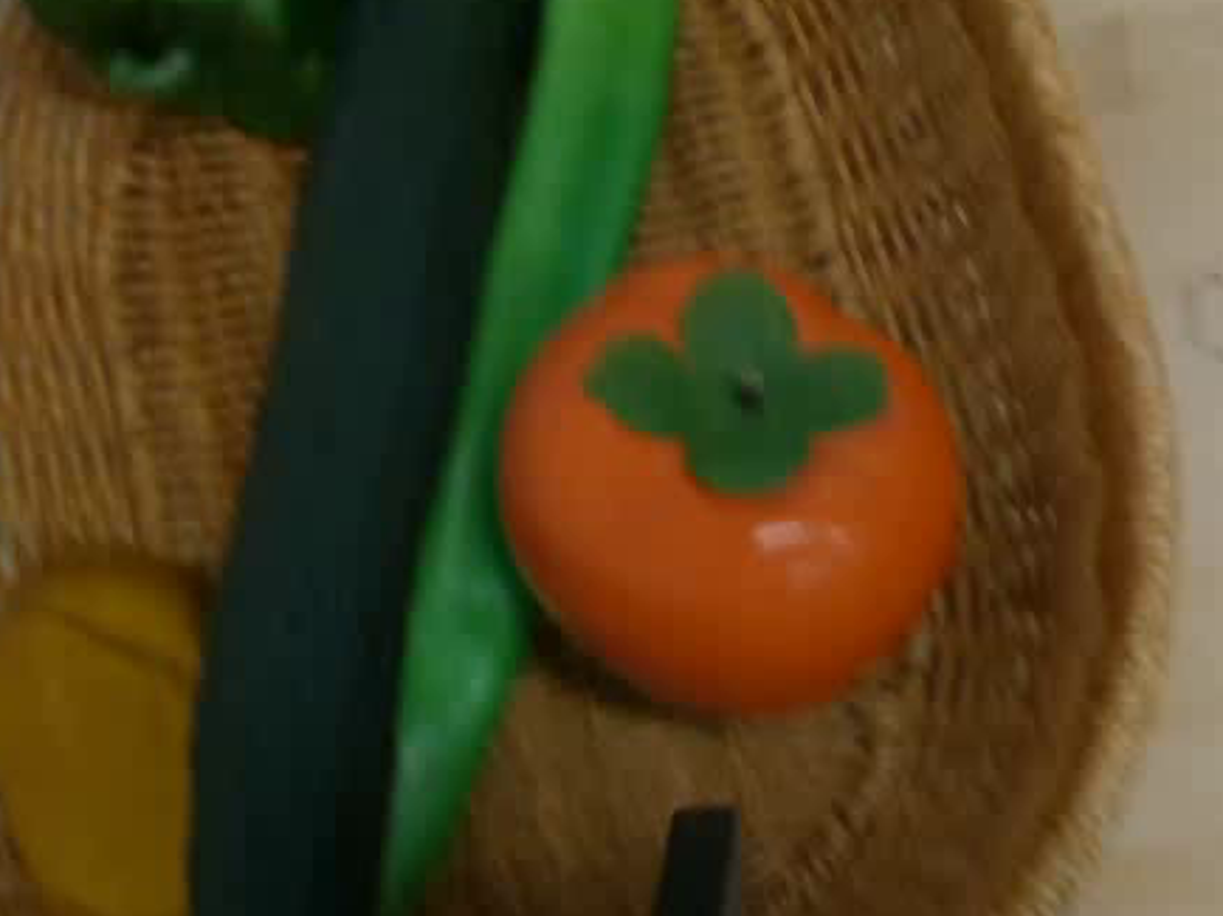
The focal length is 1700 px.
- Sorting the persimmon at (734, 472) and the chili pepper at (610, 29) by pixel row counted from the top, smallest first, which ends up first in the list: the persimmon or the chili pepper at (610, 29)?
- The chili pepper
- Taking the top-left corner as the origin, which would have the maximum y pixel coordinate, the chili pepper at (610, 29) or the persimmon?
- The persimmon
